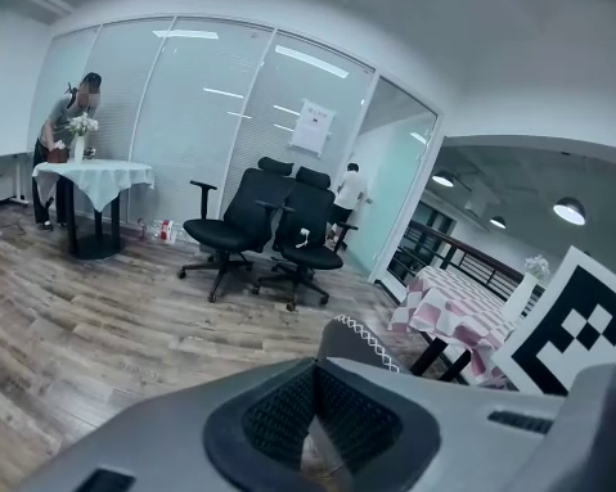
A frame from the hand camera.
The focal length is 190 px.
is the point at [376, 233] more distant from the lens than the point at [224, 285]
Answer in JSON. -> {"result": true}
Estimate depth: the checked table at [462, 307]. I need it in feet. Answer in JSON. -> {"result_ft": 1.9}
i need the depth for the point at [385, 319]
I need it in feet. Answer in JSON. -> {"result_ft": 5.8}
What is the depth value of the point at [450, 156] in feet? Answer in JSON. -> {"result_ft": 14.5}
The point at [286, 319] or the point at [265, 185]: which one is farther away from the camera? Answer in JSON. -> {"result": "point at [265, 185]"}
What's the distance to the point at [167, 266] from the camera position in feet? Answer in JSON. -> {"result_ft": 4.9}
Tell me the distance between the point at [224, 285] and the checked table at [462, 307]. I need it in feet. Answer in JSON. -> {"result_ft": 5.1}
